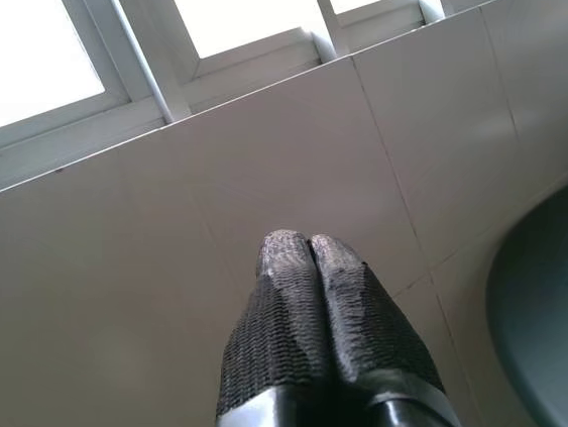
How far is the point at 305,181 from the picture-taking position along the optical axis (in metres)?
0.364

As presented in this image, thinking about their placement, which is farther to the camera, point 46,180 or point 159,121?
point 159,121

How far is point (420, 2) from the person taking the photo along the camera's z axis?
0.521m

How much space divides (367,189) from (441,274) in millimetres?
137

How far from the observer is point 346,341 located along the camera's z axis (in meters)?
0.062

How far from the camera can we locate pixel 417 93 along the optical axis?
420 mm

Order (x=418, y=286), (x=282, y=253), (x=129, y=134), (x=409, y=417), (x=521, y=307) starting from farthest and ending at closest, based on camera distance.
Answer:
(x=418, y=286), (x=129, y=134), (x=521, y=307), (x=282, y=253), (x=409, y=417)

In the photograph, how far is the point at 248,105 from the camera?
1.110 feet

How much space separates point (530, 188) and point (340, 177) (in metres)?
0.282

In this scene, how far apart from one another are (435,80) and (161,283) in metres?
0.340

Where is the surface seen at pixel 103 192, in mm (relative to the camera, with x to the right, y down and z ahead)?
(-128, -15, 290)

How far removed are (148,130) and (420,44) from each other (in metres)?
0.287

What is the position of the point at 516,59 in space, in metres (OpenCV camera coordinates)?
(0.278, -0.185, 0.485)

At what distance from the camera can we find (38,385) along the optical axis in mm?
277

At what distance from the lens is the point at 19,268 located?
0.883ft

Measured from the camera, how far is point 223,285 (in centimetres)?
33.2

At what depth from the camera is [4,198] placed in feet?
0.868

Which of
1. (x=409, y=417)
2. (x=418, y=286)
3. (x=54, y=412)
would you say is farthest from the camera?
(x=418, y=286)

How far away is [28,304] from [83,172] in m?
0.095

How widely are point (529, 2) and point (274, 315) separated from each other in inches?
23.19

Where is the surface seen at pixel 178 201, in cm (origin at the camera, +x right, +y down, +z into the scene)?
(-8.1, -0.9, 31.3)

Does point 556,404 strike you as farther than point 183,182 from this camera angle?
No

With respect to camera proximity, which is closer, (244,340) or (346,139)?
(244,340)
